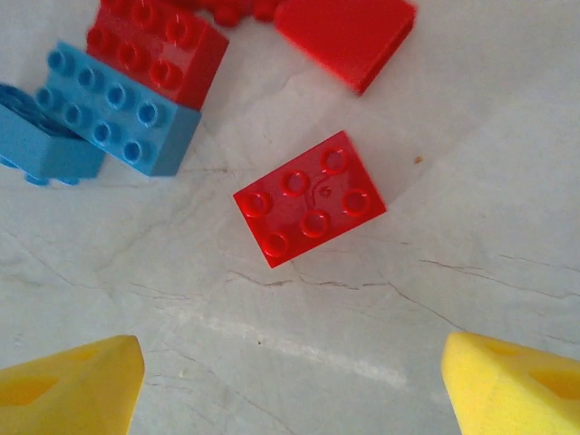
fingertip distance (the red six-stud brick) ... 5cm
